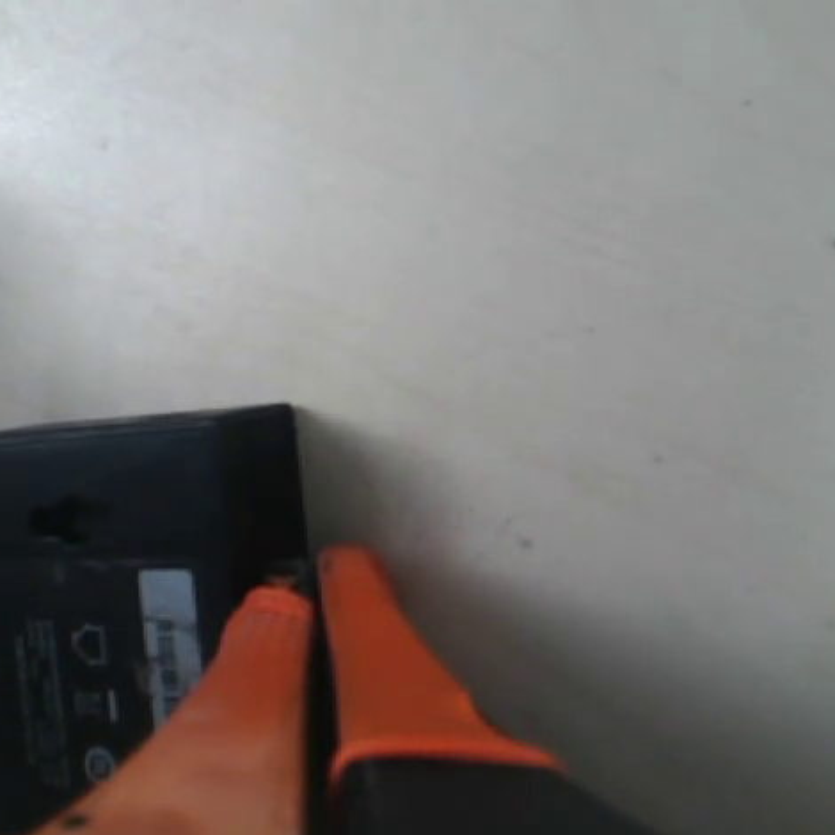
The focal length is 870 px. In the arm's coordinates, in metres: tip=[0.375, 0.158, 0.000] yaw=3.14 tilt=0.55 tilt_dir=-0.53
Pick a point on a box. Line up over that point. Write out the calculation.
Box: pixel (100, 588)
Spot straight below the gripper: (389, 584)
Gap right in the picture ≈ -0.024 m
Gap up in the picture ≈ 0.008 m
Picture right, in the arm's axes = (cos(yaw), sin(yaw)) = (cos(3.14), sin(3.14)) = (-1.000, 0.002)
Picture up, in the arm's axes = (-sin(yaw), cos(yaw)) = (-0.002, -1.000)
Move = gap right * picture right + gap up * picture up = -0.024 * (-1.000, 0.002) + 0.008 * (-0.002, -1.000) = (0.024, -0.008) m
Goal = tip + move = (0.375, 0.158) + (0.024, -0.008) = (0.399, 0.150) m
Length of the move = sqrt(0.024^2 + (-0.008)^2) = 0.025 m
Lined up before moving (within 0.02 m)? 0.025 >= 0.02, so no
